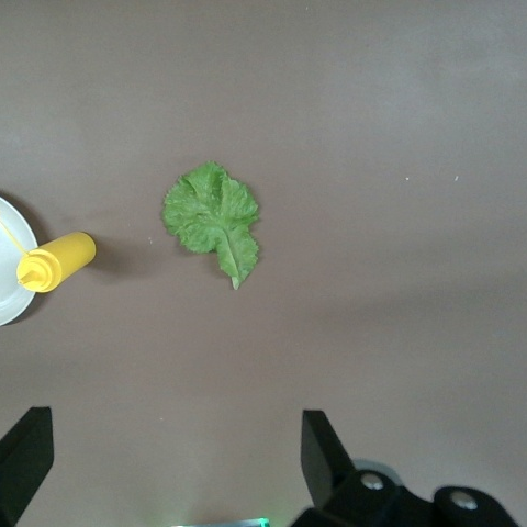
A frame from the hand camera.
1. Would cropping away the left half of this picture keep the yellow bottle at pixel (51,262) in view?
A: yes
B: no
B
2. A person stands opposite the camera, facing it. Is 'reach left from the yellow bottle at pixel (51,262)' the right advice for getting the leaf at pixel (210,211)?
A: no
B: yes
B
